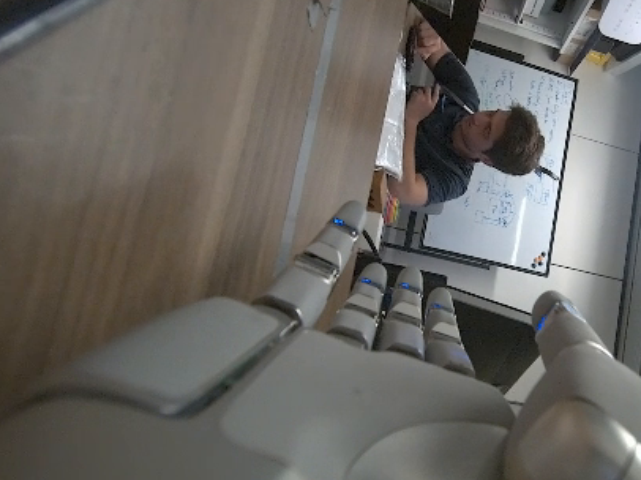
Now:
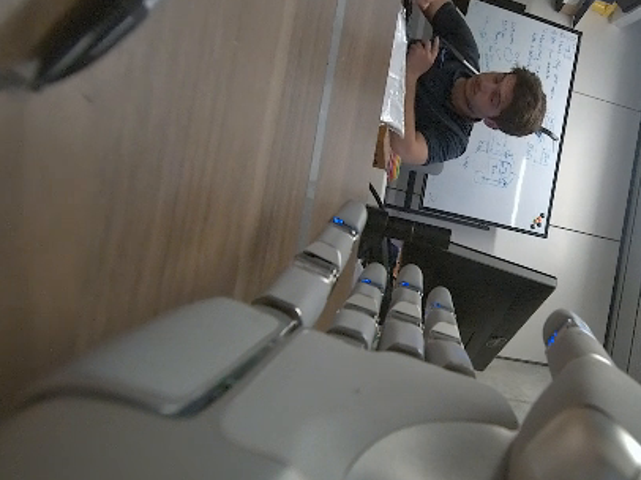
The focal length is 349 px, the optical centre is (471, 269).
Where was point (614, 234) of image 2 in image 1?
[617, 273]
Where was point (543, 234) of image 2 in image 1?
[545, 273]
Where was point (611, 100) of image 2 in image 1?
[609, 142]
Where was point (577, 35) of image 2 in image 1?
[573, 82]
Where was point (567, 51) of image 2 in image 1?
[564, 97]
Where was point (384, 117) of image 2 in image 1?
[380, 162]
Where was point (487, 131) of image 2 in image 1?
[487, 172]
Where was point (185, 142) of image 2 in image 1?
[81, 219]
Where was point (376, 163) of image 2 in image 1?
[371, 206]
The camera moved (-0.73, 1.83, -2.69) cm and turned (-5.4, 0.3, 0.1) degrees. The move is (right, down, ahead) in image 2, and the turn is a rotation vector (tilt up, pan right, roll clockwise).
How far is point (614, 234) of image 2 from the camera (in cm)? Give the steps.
Same point in image 1: (617, 273)
Lens distortion: small
Corrected for the turn = (617, 273) rotated by (5.4, -0.3, -0.1) degrees = (615, 240)
Disparity in y = 240 - 234 = 6 px, too small to triangulate
Estimated depth: about 239.4 cm
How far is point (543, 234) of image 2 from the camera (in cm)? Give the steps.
Same point in image 1: (545, 273)
Lens distortion: small
Corrected for the turn = (545, 273) rotated by (5.4, -0.3, -0.1) degrees = (543, 240)
Disparity in y = 240 - 234 = 6 px, too small to triangulate
Estimated depth: about 210.2 cm
